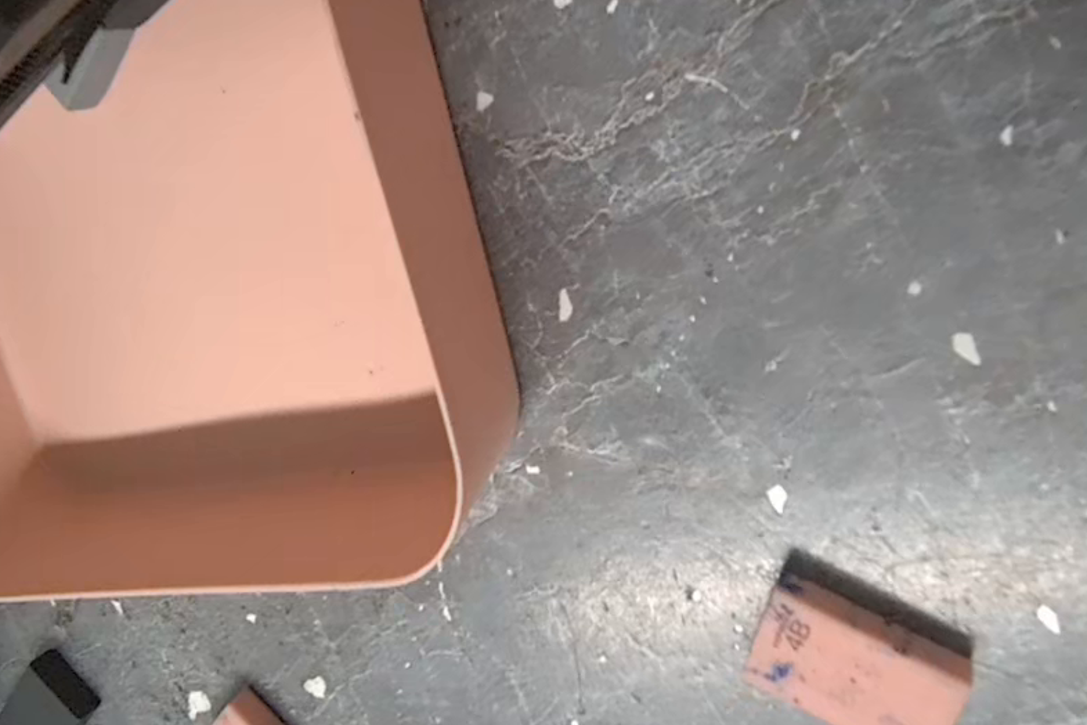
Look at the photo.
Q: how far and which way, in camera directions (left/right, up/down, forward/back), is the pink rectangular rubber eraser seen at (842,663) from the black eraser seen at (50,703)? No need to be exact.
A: 24 cm to the right, 5 cm up and 11 cm back
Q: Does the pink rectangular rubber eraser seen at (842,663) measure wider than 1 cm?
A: yep
